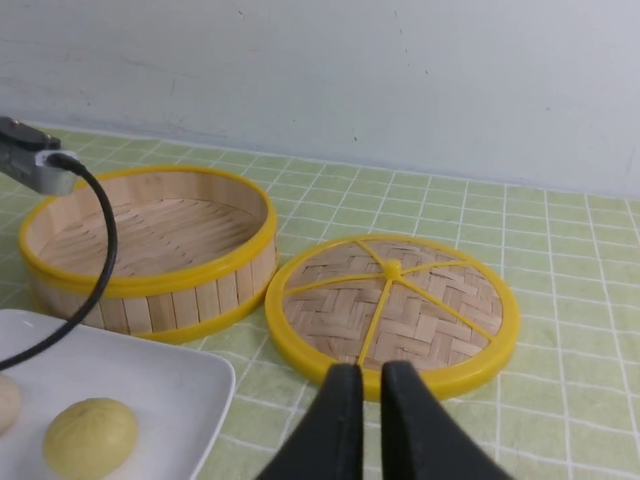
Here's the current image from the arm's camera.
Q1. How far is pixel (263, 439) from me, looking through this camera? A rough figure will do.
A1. 43 cm

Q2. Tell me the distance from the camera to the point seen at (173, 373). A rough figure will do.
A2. 47 cm

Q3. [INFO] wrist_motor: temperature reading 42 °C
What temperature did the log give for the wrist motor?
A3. The log gave a wrist motor temperature of 42 °C.

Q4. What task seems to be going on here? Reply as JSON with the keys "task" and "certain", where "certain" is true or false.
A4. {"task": "possibly moving the rounded items between the white tray and the steamer-like basket, or handling its lid", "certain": false}

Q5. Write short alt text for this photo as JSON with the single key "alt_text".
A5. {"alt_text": "A round woven basket with yellow trim, its lid beside it, and a white tray holding rounded items on a green tiled surface"}

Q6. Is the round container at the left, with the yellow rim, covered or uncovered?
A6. Uncovered

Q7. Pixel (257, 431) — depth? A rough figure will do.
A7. 44 cm

